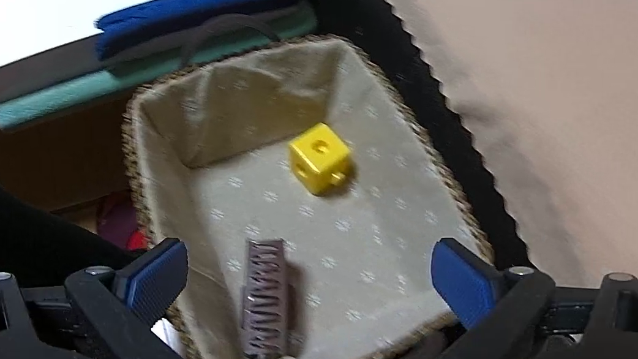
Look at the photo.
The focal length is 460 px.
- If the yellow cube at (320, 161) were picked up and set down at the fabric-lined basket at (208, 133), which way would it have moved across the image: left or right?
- left
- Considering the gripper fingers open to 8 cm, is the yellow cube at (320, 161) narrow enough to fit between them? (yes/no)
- yes
